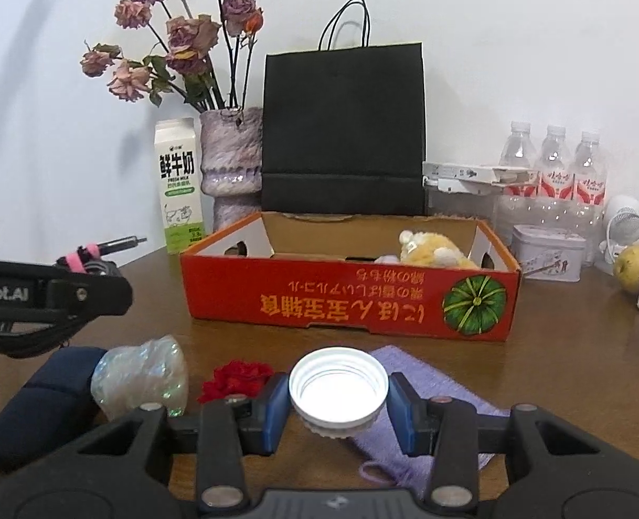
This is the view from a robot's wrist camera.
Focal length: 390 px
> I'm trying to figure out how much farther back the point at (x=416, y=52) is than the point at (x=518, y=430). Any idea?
~41 cm
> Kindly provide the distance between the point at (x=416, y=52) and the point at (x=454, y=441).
~54 cm
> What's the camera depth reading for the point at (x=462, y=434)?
~7 cm
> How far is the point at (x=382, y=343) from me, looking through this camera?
~34 cm
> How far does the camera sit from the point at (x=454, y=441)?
~7 cm
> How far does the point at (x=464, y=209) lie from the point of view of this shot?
~55 cm
